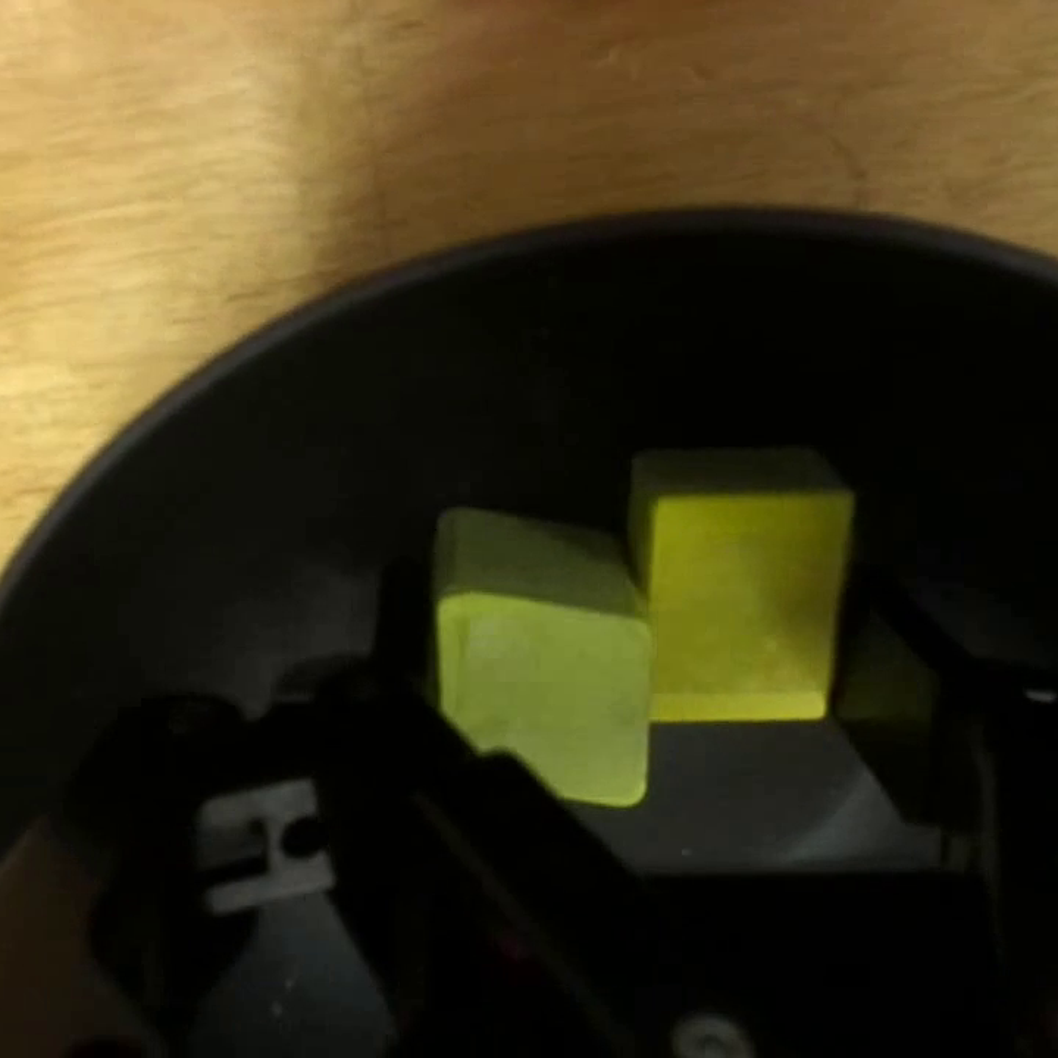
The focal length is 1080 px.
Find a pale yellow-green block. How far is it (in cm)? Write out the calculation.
Location: (736, 509)
Opposite edges: (742, 450), (742, 720)
Apparent size = 720 - 450 = 270 px
Actual size ≈ 3.9 cm
Distance = focal length × actual size / apparent size = 1080 × 3.9 / 270 = 15.6 cm
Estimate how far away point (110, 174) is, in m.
0.156
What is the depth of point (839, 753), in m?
0.184
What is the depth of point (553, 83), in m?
0.148
